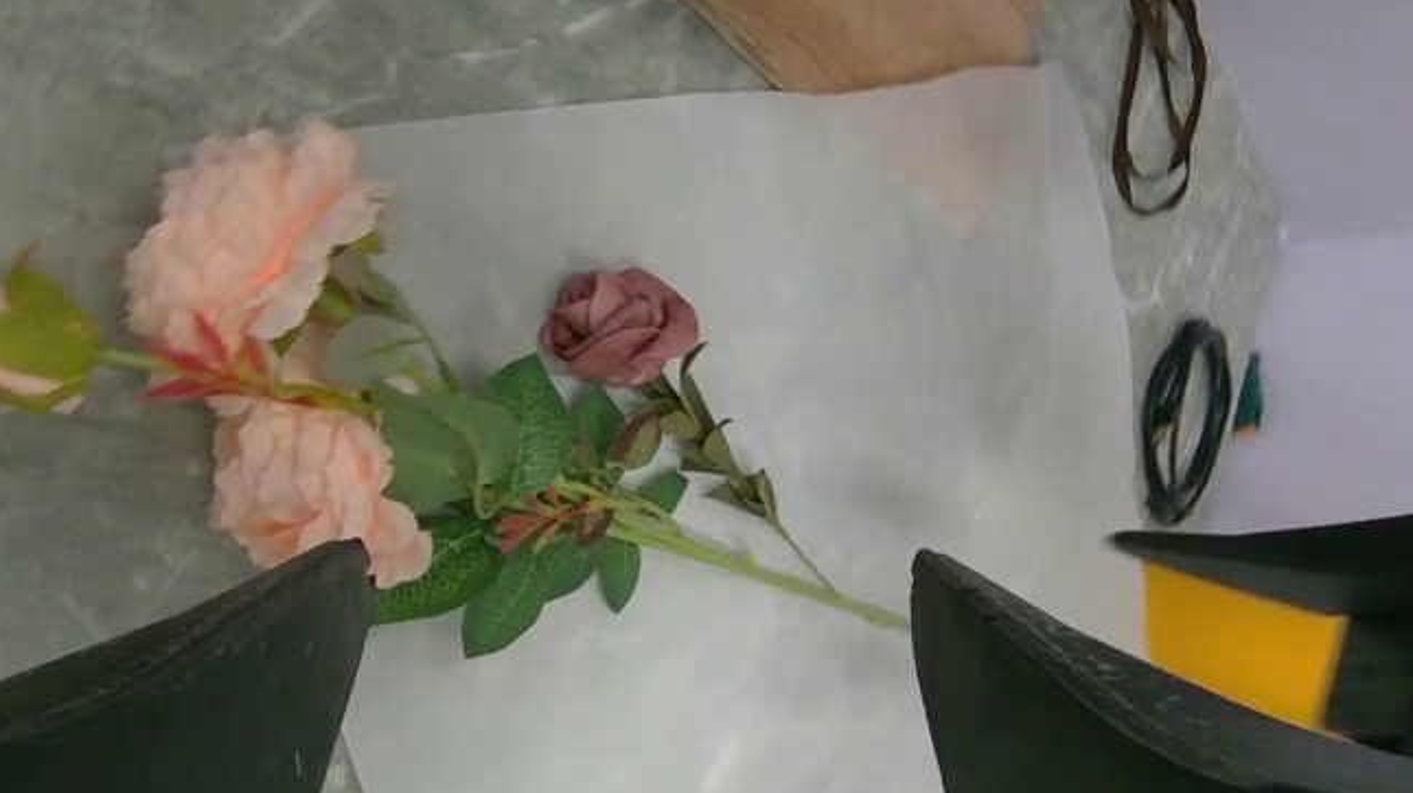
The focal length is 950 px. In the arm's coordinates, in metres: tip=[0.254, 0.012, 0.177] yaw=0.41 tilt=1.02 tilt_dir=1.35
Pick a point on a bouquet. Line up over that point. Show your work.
Bouquet: pixel (494, 480)
Spot straight below the gripper: (319, 475)
Offset right in the image ≈ 0.051 m
Offset up in the image ≈ -0.006 m
Image right, in the arm's axes = (cos(yaw), sin(yaw)) = (cos(0.41), sin(0.41)) = (0.917, 0.399)
Image up, in the arm's axes = (-sin(yaw), cos(yaw)) = (-0.399, 0.917)
Move = offset right * image right + offset up * image up = 0.051 * (0.917, 0.399) + (-0.006) * (-0.399, 0.917) = (0.049, 0.015) m
New position = tip + move = (0.254, 0.012) + (0.049, 0.015) = (0.303, 0.027) m
Distance to move = sqrt(0.049^2 + 0.015^2) = 0.051 m
Lined up before moving (within 0.02 m)? 0.051 >= 0.02, so no
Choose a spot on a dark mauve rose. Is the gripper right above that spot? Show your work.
Dark mauve rose: pixel (621, 329)
Spot straight below the gripper: (319, 475)
Offset right in the image ≈ 0.113 m
Offset up in the image ≈ 0.037 m
Image right, in the arm's axes = (cos(yaw), sin(yaw)) = (cos(0.41), sin(0.41)) = (0.917, 0.399)
Image up, in the arm's axes = (-sin(yaw), cos(yaw)) = (-0.399, 0.917)
Move = offset right * image right + offset up * image up = 0.113 * (0.917, 0.399) + 0.037 * (-0.399, 0.917) = (0.089, 0.079) m
New position = tip + move = (0.254, 0.012) + (0.089, 0.079) = (0.343, 0.091) m
Distance to move = sqrt(0.089^2 + 0.079^2) = 0.119 m
Lined up (within 0.02 m)? 0.119 >= 0.02, so no
